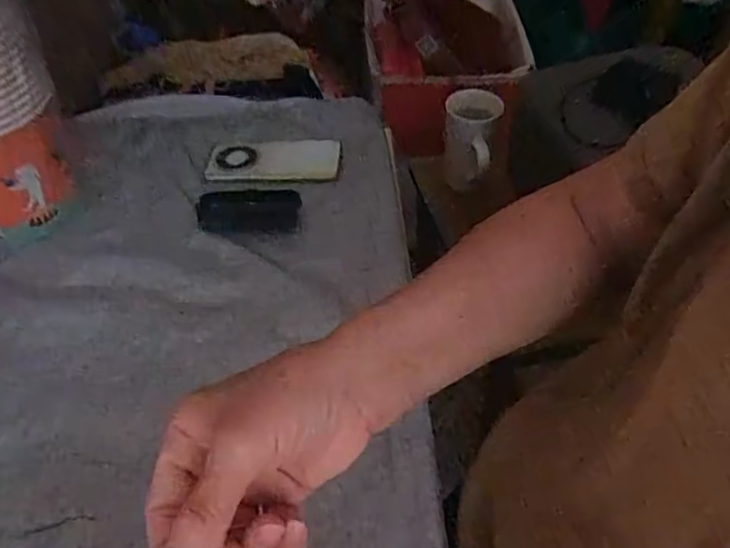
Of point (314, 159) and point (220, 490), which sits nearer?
point (220, 490)

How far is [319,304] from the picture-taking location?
0.544m

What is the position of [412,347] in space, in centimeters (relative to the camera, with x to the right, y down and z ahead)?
(2.5, 3.9, 30.3)

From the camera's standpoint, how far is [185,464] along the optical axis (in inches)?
10.63

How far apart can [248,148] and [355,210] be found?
0.552 ft

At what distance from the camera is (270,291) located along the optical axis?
21.77 inches

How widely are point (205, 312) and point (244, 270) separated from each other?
5.9 cm

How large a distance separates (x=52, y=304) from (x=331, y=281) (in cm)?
26.7

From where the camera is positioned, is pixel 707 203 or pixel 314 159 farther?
pixel 314 159

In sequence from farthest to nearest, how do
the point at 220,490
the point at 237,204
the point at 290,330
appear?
the point at 237,204
the point at 290,330
the point at 220,490

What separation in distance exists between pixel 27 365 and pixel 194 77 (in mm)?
619

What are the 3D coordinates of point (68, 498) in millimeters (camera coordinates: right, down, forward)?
(-217, 165, 420)

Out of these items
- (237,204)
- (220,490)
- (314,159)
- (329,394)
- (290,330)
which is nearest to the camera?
(220,490)

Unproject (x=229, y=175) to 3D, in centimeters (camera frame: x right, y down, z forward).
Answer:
(-15.8, -11.6, 66.9)

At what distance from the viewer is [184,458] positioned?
0.270m

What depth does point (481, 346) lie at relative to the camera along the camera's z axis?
1.097 feet

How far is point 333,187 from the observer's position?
0.675 meters

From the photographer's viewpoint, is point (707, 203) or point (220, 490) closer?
point (220, 490)

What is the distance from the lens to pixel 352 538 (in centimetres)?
40.1

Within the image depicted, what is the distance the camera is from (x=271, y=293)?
55.0 centimetres

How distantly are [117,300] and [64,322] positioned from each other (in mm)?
49

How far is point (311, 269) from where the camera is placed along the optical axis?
57.0cm

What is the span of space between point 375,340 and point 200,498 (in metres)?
0.109
